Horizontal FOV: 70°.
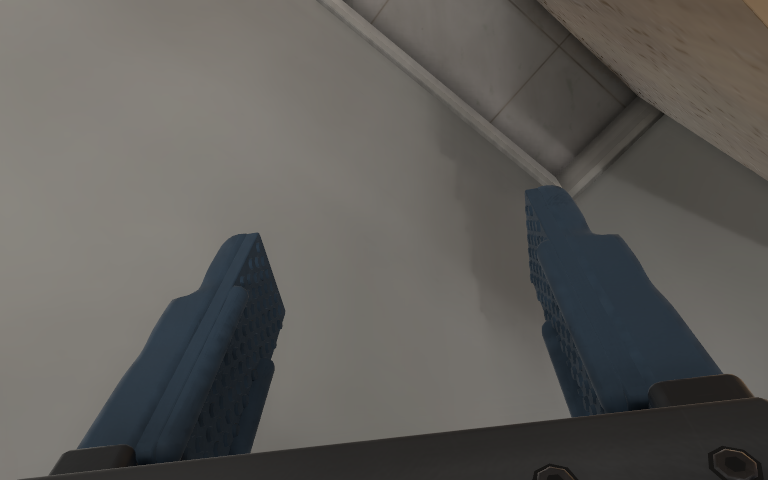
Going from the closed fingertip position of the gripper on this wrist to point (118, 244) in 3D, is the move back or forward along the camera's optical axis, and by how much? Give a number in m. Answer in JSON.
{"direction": "forward", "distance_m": 0.065}

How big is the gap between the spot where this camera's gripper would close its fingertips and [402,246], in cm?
24.8

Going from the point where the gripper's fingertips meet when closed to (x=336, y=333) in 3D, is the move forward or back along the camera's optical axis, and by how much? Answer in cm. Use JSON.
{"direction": "forward", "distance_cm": 11.7}

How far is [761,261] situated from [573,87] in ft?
1.734

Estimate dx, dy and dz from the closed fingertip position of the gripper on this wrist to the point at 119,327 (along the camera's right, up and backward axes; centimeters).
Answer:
(-9.6, -2.7, -3.7)

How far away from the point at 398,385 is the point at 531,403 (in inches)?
4.88

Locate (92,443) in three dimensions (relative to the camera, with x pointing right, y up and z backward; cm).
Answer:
(-4.7, -3.3, -8.9)

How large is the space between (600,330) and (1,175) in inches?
8.55

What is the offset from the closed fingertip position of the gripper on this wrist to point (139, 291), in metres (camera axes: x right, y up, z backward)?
(-0.097, -0.016, -0.055)

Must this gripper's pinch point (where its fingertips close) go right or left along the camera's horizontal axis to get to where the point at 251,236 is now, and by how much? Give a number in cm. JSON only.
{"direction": "left", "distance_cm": 4.0}

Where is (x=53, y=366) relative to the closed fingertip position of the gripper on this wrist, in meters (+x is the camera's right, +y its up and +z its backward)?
(-0.104, -0.034, -0.012)

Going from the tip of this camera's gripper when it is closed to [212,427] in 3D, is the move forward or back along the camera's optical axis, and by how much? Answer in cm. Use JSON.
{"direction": "back", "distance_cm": 4.8}

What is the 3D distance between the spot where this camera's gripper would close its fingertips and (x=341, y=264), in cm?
17.3

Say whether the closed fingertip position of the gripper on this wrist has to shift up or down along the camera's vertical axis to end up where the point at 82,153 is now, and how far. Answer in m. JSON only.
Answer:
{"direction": "up", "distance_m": 0.043}

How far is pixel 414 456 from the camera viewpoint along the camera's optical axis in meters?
0.063

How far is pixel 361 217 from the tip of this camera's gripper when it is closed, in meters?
0.239

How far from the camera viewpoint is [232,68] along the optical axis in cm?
43.7

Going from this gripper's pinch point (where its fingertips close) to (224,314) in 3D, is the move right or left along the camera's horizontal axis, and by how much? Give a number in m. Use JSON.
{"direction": "left", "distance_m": 0.038}

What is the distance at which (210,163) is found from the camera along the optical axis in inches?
12.20

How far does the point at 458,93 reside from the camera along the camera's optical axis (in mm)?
1064
